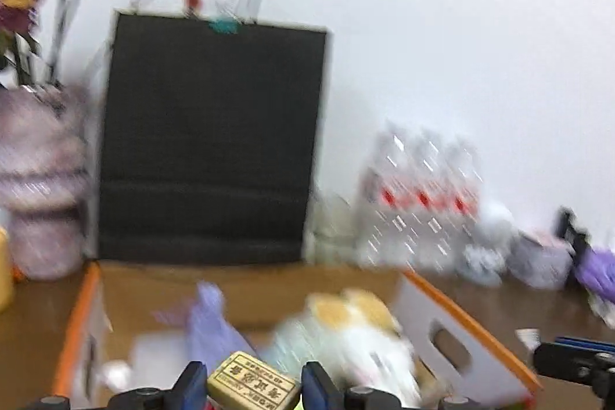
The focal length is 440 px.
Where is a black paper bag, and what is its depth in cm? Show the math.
Pixel: (211, 143)
Edge pixels: (101, 133), (315, 156)
Span in the image = sqrt((315 - 101)^2 + (156 - 133)^2) = 215 px
Actual span: about 24.8 cm
Depth = focal length * actual span / span in the image = 440 * 24.8 / 215 = 50.8 cm
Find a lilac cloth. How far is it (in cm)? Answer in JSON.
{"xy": [208, 329], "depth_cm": 33.9}
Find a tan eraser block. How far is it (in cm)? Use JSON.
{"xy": [252, 389], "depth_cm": 13.6}
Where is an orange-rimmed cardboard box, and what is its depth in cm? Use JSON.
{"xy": [466, 342], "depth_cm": 35.8}
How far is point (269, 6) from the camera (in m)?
0.522
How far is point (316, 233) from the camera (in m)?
0.616
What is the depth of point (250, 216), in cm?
51.5
